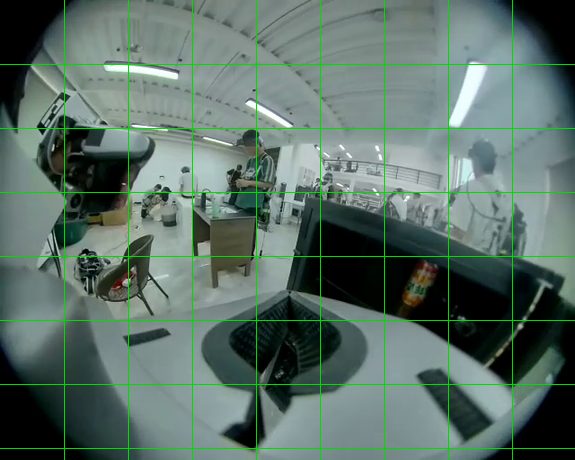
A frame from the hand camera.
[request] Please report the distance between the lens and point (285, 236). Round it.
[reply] 3.2 m
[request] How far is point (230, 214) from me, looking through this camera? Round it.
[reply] 1.3 m
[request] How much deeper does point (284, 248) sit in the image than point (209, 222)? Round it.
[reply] 1.5 m
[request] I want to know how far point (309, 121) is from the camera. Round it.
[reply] 2.7 m
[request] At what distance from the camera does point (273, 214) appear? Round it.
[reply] 4.0 m
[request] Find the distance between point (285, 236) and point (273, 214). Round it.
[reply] 1.1 m
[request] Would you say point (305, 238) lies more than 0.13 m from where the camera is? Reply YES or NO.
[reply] YES
